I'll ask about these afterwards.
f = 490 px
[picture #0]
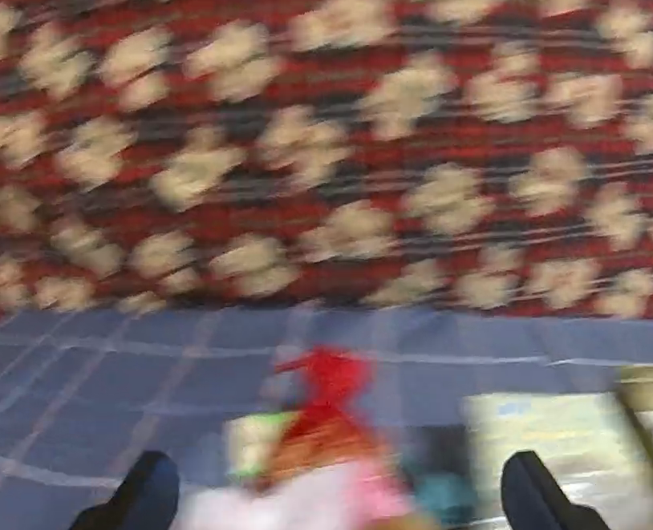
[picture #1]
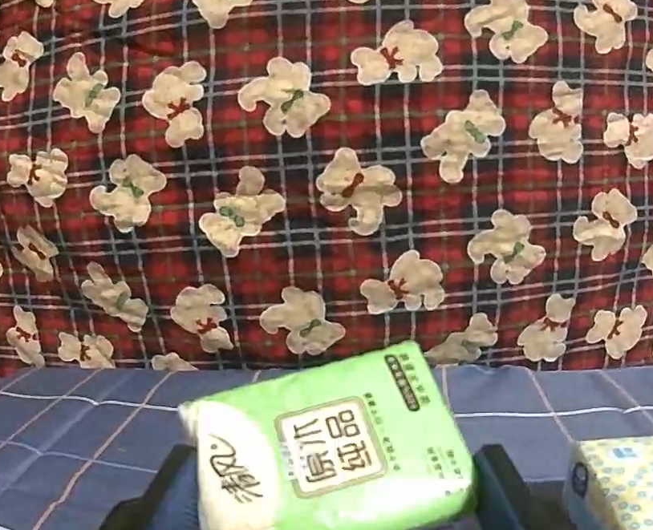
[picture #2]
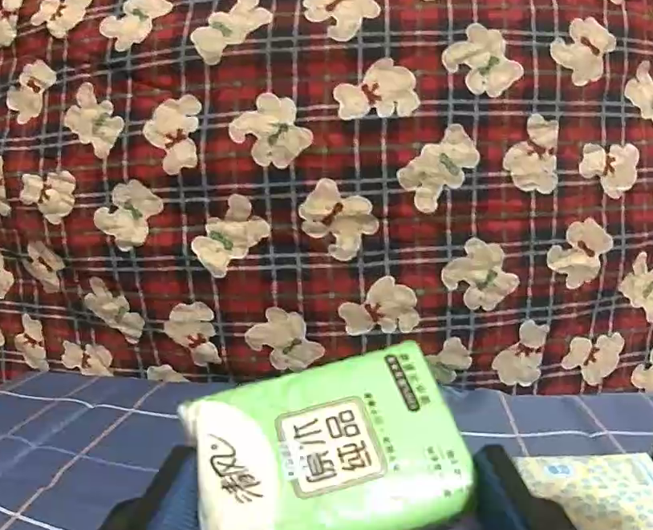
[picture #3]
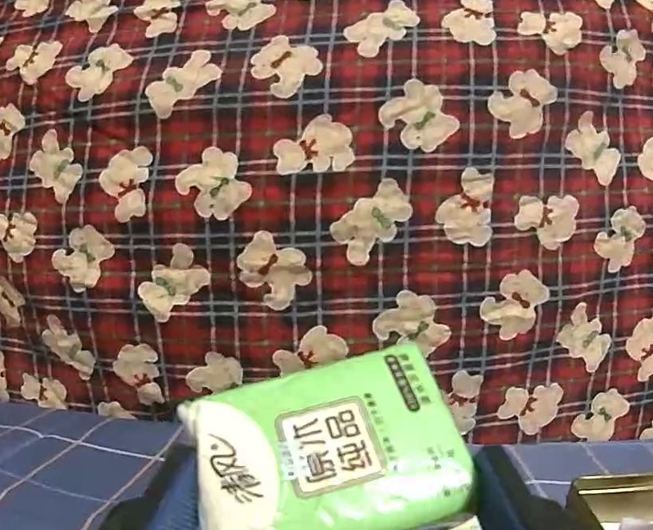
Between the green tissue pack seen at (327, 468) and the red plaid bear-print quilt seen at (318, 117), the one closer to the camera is the green tissue pack.
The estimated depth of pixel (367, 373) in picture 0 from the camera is 405 mm.
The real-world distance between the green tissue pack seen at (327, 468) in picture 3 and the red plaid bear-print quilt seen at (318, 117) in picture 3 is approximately 409 mm.
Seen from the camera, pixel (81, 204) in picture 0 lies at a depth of 470 mm.
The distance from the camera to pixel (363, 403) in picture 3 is 118 mm.
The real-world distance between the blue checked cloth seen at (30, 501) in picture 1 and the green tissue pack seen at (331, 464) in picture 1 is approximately 263 mm.
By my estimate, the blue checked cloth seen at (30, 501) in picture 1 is 249 mm from the camera.
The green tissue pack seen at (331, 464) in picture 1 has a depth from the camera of 106 mm.
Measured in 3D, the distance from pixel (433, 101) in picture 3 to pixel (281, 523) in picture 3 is 440 mm.
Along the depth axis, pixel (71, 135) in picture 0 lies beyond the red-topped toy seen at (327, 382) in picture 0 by 170 mm.
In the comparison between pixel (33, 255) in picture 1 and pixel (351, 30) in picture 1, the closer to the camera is pixel (351, 30) in picture 1.
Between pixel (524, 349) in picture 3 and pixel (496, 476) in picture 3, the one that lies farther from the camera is pixel (524, 349) in picture 3.
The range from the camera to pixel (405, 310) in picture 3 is 478 mm.
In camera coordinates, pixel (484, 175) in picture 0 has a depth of 458 mm.
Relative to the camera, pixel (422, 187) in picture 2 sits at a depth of 444 mm.
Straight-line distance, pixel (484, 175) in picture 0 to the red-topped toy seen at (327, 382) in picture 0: 289 mm.
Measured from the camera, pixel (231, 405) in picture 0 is 358 mm away.
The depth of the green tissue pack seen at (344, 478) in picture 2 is 104 mm.
